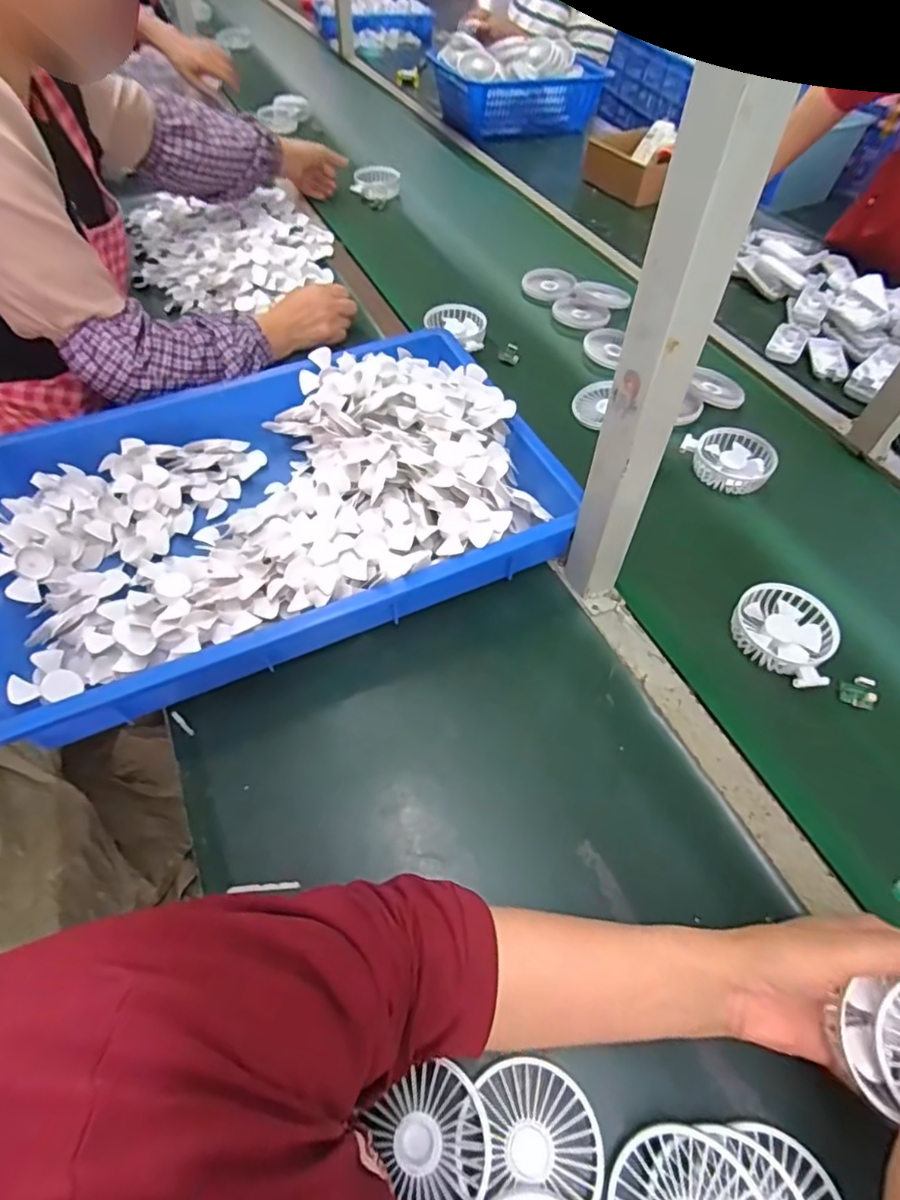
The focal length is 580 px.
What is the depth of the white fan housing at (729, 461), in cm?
70.4
